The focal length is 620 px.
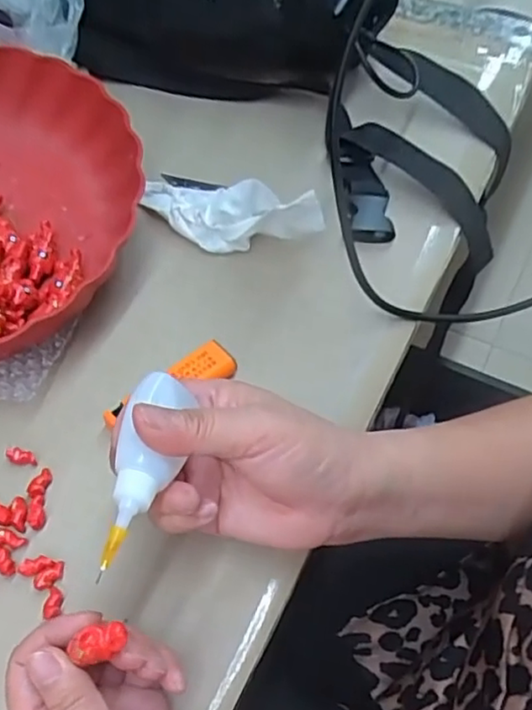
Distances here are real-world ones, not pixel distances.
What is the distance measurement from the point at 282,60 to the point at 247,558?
1.240 ft

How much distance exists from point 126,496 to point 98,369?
0.15 meters

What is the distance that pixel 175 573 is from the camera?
0.994 ft

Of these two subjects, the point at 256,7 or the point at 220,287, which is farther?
the point at 256,7

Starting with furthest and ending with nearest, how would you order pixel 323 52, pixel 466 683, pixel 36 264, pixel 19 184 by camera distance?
pixel 323 52
pixel 19 184
pixel 36 264
pixel 466 683

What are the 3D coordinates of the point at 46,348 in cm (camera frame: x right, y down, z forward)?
(-13.3, 0.0, 36.3)

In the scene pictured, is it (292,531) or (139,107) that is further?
(139,107)

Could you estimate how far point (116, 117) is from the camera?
422 millimetres

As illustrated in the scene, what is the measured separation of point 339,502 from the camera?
0.28m

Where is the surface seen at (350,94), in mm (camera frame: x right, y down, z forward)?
(57, -182, 519)

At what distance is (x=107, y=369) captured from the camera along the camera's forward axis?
368 mm

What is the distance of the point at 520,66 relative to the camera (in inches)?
22.21

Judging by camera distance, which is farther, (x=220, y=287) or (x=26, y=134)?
(x=26, y=134)

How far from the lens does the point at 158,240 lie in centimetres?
43.5

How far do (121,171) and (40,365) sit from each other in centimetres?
14.4

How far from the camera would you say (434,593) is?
403 millimetres

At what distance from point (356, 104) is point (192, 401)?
0.32 metres

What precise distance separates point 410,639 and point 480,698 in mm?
185

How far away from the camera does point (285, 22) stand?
48.7 cm

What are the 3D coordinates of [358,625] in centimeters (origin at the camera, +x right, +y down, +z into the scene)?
(6.2, 18.8, 40.2)

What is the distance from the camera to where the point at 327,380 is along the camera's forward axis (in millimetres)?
381

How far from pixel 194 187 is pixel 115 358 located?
148mm

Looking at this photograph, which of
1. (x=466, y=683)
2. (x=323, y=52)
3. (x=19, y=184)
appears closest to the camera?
(x=466, y=683)
